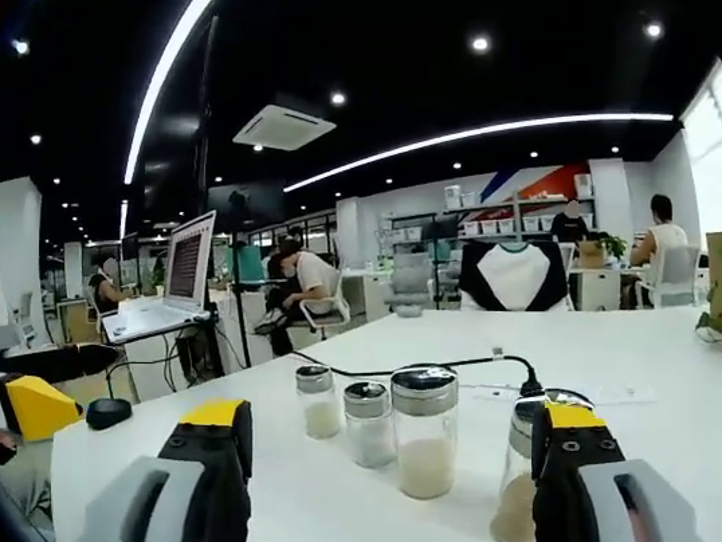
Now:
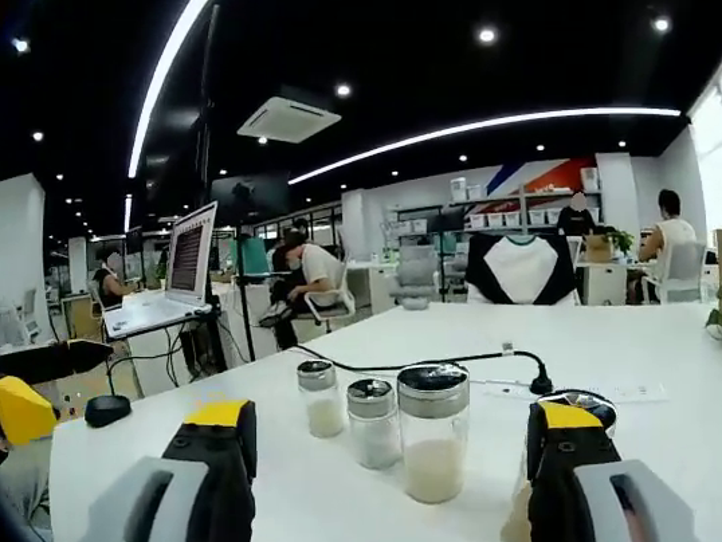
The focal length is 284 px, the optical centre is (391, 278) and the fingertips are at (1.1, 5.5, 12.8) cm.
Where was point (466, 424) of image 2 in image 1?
[455, 424]
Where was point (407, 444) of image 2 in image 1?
[400, 443]
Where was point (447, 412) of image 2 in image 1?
[436, 410]
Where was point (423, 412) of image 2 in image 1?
[414, 410]
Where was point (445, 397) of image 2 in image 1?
[435, 396]
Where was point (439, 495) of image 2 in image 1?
[431, 491]
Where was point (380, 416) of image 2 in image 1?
[375, 416]
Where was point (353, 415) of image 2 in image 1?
[350, 415]
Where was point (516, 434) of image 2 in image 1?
[502, 433]
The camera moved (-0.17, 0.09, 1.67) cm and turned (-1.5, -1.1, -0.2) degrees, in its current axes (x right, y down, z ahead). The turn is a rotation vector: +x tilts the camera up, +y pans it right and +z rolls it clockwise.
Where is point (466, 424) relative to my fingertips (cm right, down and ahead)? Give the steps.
Same point in image 1: (455, 424)
Lens distortion: too large to triangulate
Depth ≈ 18.5 cm
Right of the camera ≈ 5.5 cm
Down from the camera ≈ 10.8 cm
From the fingertips = (right, down, depth) − fingertips = (5.5, 10.8, 18.5) − (1.1, 5.5, 12.8) = (4.4, 5.3, 5.7) cm
Between the fingers? no
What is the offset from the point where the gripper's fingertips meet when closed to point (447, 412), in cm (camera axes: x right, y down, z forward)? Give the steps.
Same point in image 1: (436, 410)
Lens distortion: small
Corrected for the turn = (436, 410) rotated by (1.5, 1.1, 0.2) degrees = (441, 402)
Parallax in y = 402 − 412 = -10 px
Pixels from centre = 402 − 278 = 124 px
Depth = (focal length × move down − pixels from centre × move ahead) ÷ parallax = (284 × 0.09 − 124 × 1.67) ÷ (-10) = (25.56 − 207.08) ÷ (-10) = -181.52 ÷ (-10) = 18.2 cm
Right of the camera ≈ 3.9 cm
Down from the camera ≈ 9.5 cm
From the fingertips = (right, down, depth) − fingertips = (3.9, 9.5, 18.2) − (1.1, 5.5, 12.8) = (2.8, 4.0, 5.4) cm
Between the fingers? no
